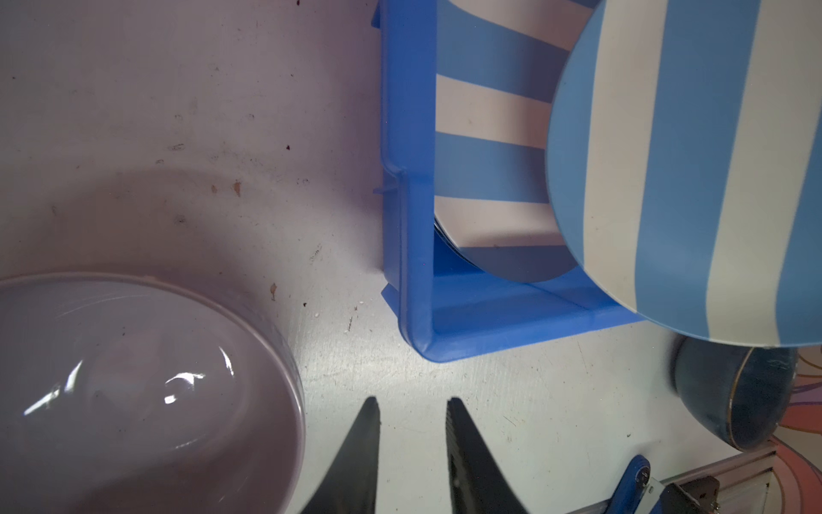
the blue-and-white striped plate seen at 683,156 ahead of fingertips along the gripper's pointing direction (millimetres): 92
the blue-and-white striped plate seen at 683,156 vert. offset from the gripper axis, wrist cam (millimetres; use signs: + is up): +62
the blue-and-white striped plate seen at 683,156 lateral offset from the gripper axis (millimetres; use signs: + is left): -143
